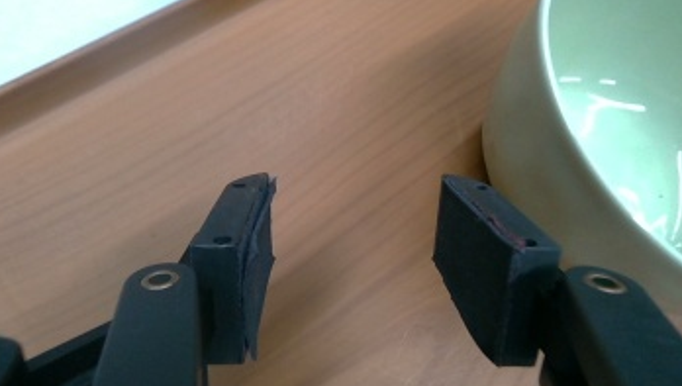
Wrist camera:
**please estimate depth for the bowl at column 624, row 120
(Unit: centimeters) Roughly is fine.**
Close to 18 centimeters.

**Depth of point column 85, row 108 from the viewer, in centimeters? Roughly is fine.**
I'd say 14 centimeters.

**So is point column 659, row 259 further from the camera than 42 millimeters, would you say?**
yes

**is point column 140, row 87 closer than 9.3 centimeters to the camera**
no

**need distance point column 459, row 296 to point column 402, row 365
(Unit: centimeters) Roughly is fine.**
Close to 5 centimeters.

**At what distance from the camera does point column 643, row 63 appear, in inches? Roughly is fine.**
Looks like 7 inches.

